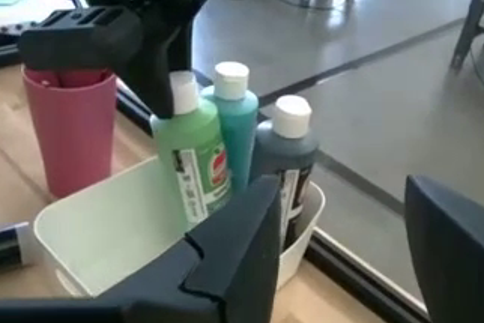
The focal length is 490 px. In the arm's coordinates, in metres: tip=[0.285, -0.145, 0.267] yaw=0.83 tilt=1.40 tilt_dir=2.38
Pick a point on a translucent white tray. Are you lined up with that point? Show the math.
Translucent white tray: at (107, 227)
Spot straight below the gripper: below the image
Error right in the image: about -0.148 m
Error up in the image: about 0.213 m
Image right, in the arm's axes = (cos(yaw), sin(yaw)) = (cos(0.83), sin(0.83)) = (0.675, 0.738)
Image up, in the arm's axes = (-sin(yaw), cos(yaw)) = (-0.738, 0.675)
Move = error right * image right + error up * image up = -0.148 * (0.675, 0.738) + 0.213 * (-0.738, 0.675) = (-0.257, 0.035) m
Goal = tip + move = (0.285, -0.145) + (-0.257, 0.035) = (0.028, -0.110) m
Distance to move = sqrt((-0.257)^2 + 0.035^2) = 0.259 m
Lined up (within 0.02 m)? 0.259 >= 0.02, so no
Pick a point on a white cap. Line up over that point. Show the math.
White cap: at (290, 113)
Spot straight below the gripper: below the image
Error right in the image: about -0.009 m
Error up in the image: about 0.223 m
Image right, in the arm's axes = (cos(yaw), sin(yaw)) = (cos(0.83), sin(0.83)) = (0.675, 0.738)
Image up, in the arm's axes = (-sin(yaw), cos(yaw)) = (-0.738, 0.675)
Move = error right * image right + error up * image up = -0.009 * (0.675, 0.738) + 0.223 * (-0.738, 0.675) = (-0.171, 0.144) m
Goal = tip + move = (0.285, -0.145) + (-0.171, 0.144) = (0.114, -0.001) m
Distance to move = sqrt((-0.171)^2 + 0.144^2) = 0.224 m
Lined up to begin with (within 0.02 m)? 0.224 >= 0.02, so no
